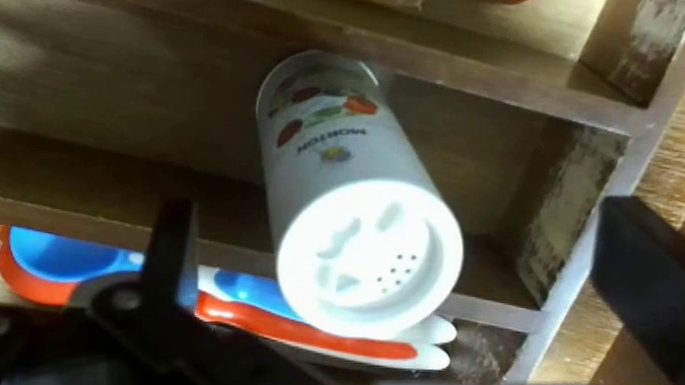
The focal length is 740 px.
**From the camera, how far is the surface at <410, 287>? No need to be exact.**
17 cm

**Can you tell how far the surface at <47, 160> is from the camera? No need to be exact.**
22 cm

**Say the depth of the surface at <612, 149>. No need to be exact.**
23 cm

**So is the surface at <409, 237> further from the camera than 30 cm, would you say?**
no

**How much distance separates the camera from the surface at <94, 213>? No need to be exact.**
20 cm

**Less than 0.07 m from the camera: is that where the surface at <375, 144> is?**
no

